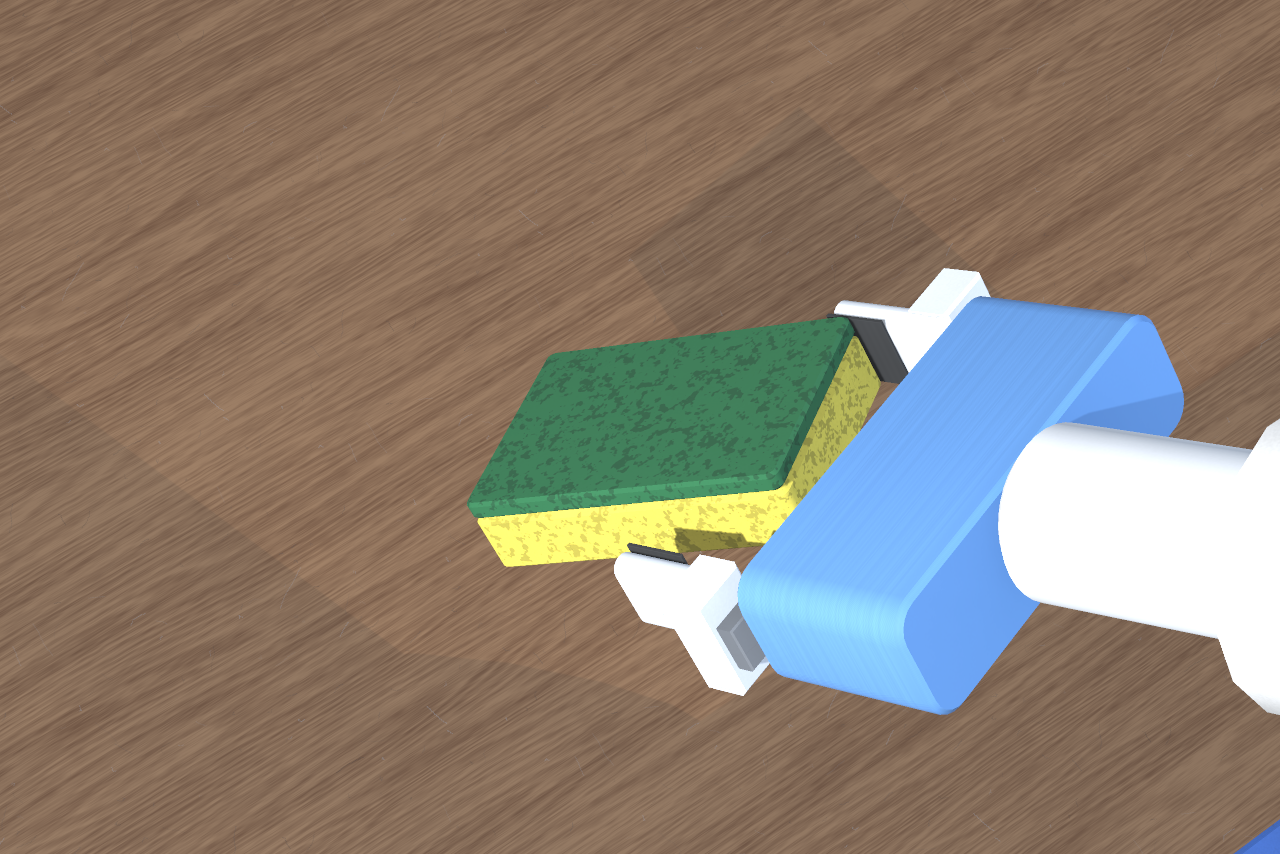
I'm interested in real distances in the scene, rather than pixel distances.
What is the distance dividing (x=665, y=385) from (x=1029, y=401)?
0.132 metres

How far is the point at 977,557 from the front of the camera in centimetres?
79.7

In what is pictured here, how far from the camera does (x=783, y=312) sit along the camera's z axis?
6.994 ft

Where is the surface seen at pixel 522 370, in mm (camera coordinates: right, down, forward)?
(-77, -37, 2083)

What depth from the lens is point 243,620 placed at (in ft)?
6.515

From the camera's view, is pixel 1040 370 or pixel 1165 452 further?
pixel 1040 370

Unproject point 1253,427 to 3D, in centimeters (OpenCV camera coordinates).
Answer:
(41.7, 0.0, 215.8)

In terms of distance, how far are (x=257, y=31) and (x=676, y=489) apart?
133.0cm

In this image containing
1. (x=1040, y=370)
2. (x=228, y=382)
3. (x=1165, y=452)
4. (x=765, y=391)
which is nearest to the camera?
(x=1165, y=452)

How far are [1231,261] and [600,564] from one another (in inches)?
20.03

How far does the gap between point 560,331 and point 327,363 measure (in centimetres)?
15.6

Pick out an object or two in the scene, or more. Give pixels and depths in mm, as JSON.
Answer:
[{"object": "sponge", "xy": [673, 442], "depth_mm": 890}]

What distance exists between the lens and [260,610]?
1.990m

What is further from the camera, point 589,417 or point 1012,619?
point 589,417

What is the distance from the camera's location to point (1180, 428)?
2149mm

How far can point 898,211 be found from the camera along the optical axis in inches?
85.67

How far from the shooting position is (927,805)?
201.5 cm

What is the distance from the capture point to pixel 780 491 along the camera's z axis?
86.2cm
